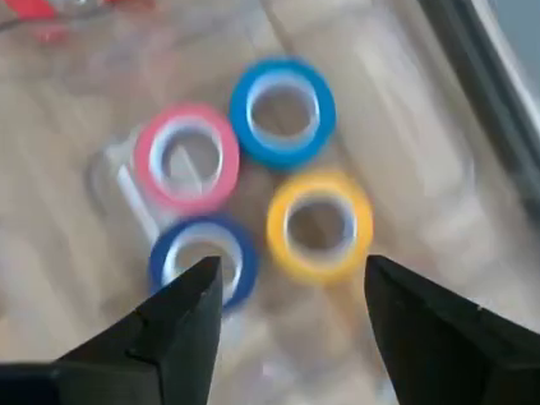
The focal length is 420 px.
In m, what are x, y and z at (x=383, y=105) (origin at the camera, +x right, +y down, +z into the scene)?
(0.074, -0.064, 0.273)

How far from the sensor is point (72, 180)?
10.19 inches

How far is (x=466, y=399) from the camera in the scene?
0.06m

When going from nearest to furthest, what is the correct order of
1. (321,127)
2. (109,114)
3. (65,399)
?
(65,399) < (321,127) < (109,114)

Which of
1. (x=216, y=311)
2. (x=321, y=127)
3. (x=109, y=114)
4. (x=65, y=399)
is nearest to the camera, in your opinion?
(x=65, y=399)

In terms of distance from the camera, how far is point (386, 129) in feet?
0.89

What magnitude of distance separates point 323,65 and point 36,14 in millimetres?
178

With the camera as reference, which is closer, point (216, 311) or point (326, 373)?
point (216, 311)

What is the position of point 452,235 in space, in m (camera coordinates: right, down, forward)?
(0.119, 0.022, 0.273)

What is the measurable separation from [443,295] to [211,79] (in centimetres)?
22.2

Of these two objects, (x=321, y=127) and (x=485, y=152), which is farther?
(x=485, y=152)

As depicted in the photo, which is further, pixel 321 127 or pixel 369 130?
pixel 369 130

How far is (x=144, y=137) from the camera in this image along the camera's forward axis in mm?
239

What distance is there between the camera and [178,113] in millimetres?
239

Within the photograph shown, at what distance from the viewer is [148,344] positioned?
0.202 ft

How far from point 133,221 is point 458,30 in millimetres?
243

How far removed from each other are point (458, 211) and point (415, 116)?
68 mm

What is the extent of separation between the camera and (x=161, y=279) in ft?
0.77

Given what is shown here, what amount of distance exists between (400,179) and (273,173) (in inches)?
3.27

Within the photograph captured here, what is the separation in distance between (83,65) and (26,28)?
0.04 m

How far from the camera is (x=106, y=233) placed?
260mm

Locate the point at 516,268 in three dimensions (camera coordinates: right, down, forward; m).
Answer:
(0.162, 0.044, 0.276)

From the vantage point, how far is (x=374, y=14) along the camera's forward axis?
0.27 m
